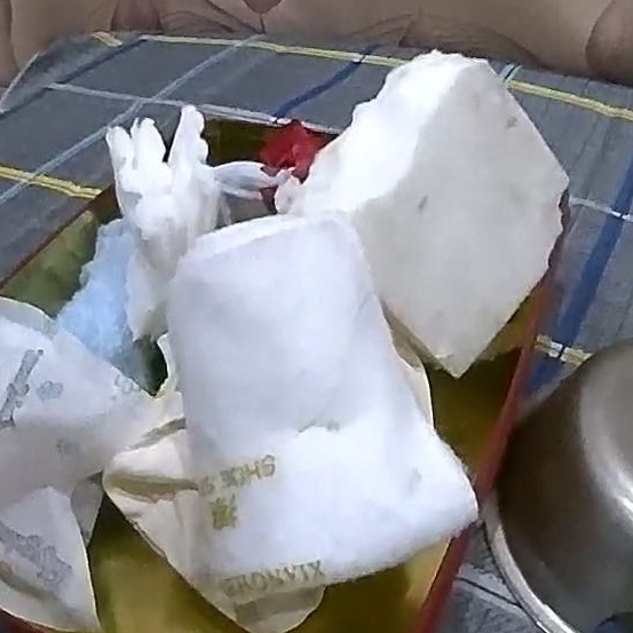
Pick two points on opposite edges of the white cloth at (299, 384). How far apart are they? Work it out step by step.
Actual span ≈ 7.8 cm
Edges: (261, 219), (345, 579)
Span in the image = sqrt((345 - 261)^2 + (579 - 219)^2) = 370 px
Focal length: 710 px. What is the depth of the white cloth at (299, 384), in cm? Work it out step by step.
Distance = focal length * actual span / span in the image = 710 * 7.8 / 370 = 15.0 cm
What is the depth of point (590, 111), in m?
0.380
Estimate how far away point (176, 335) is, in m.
0.155
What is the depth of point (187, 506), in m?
0.175
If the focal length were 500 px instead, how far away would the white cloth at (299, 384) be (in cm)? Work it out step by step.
Distance = focal length * actual span / span in the image = 500 * 7.8 / 370 = 10.5 cm
